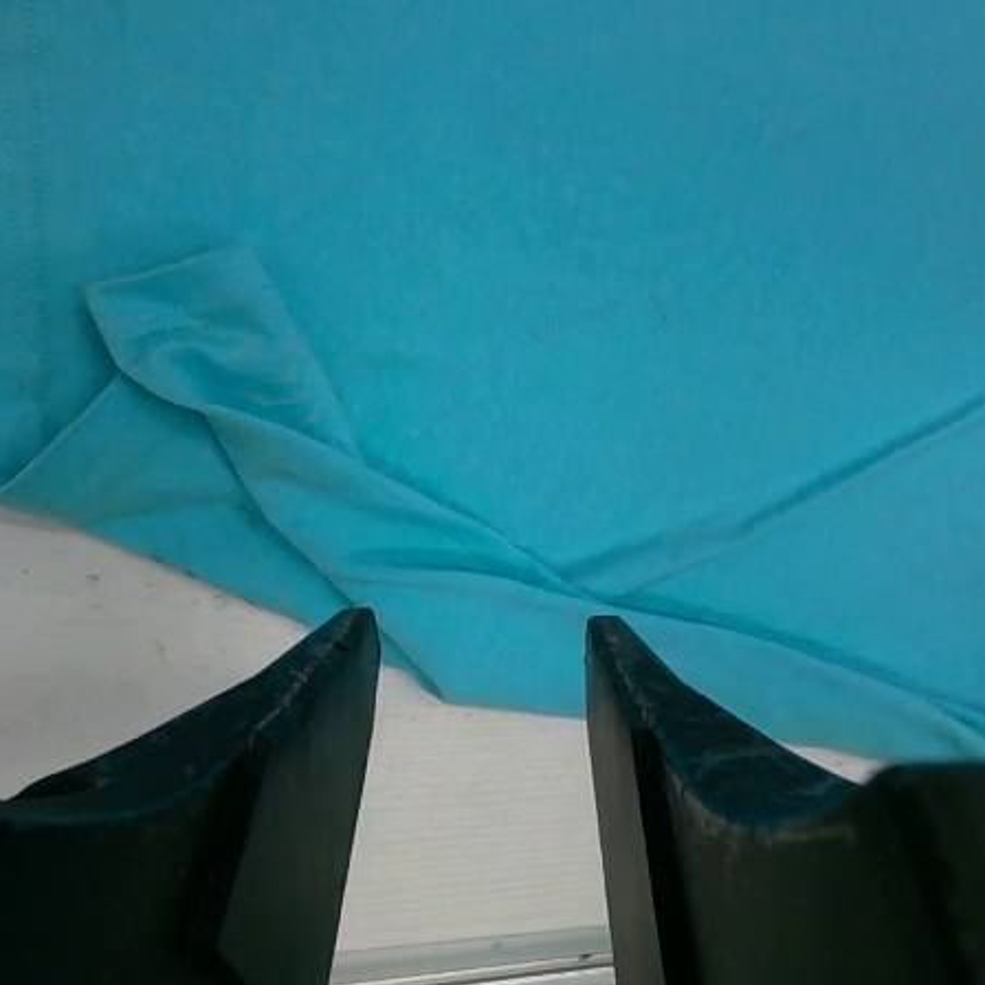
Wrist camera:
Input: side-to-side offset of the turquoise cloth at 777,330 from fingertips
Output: 9.1 cm to the right.
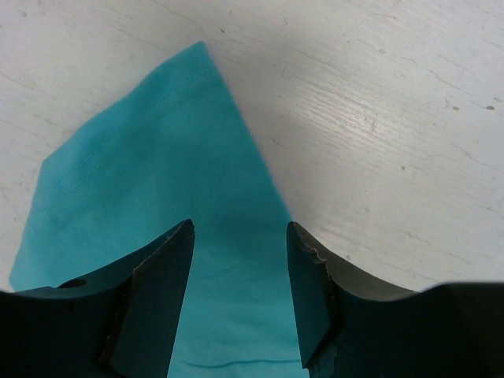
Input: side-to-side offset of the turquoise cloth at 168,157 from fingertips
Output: 3.5 cm to the left.
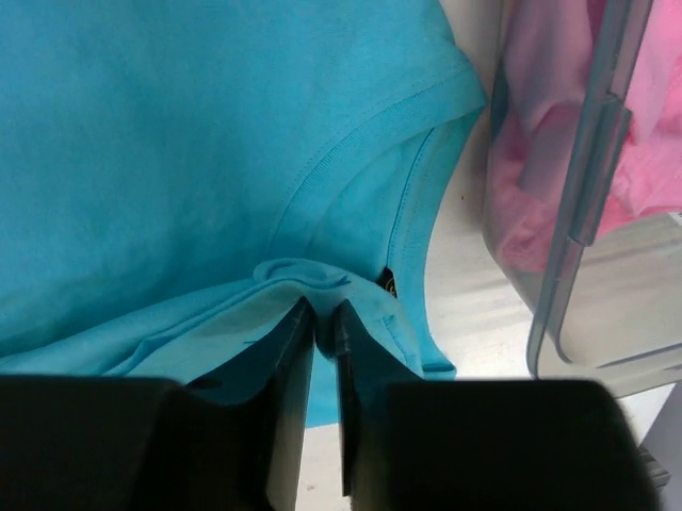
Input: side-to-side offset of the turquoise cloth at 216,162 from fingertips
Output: 4.4 cm to the left.
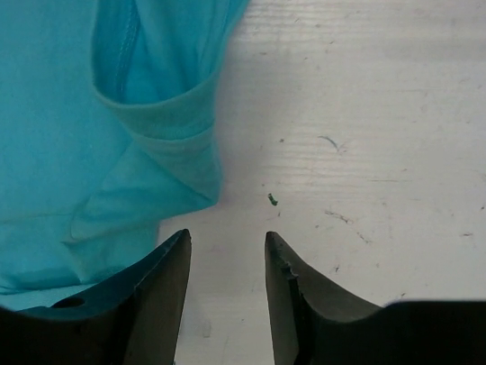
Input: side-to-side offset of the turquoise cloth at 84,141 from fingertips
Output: 7.8 cm to the left.
